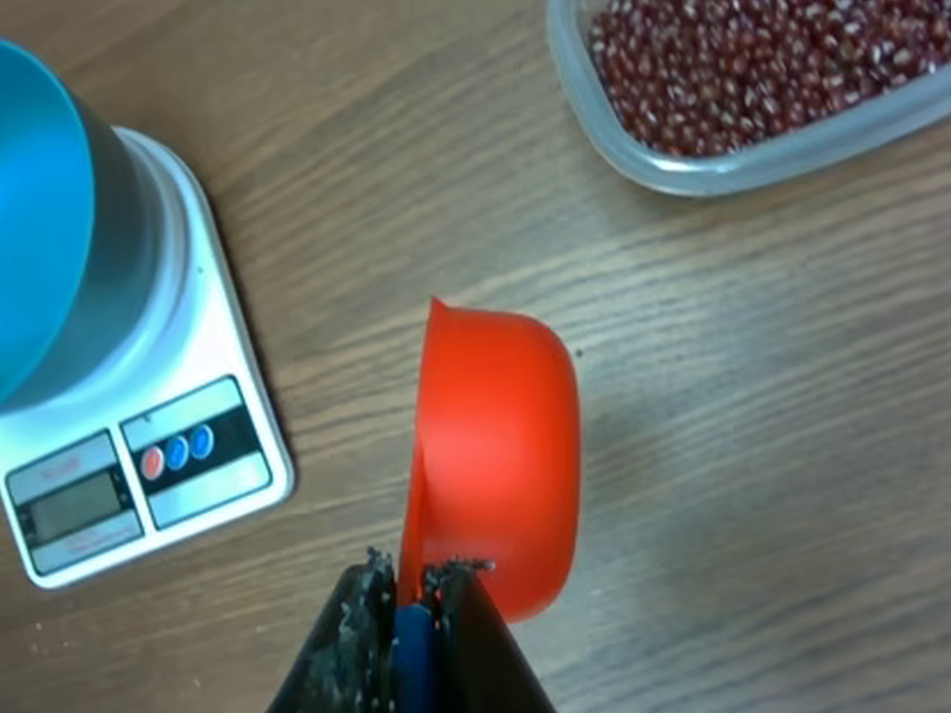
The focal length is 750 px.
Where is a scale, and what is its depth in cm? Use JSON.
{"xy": [147, 457], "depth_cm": 35.7}
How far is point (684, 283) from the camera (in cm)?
31.6
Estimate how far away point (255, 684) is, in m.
0.347
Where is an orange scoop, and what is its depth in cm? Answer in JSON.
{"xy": [498, 439], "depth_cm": 12.7}
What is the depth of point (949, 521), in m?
0.276
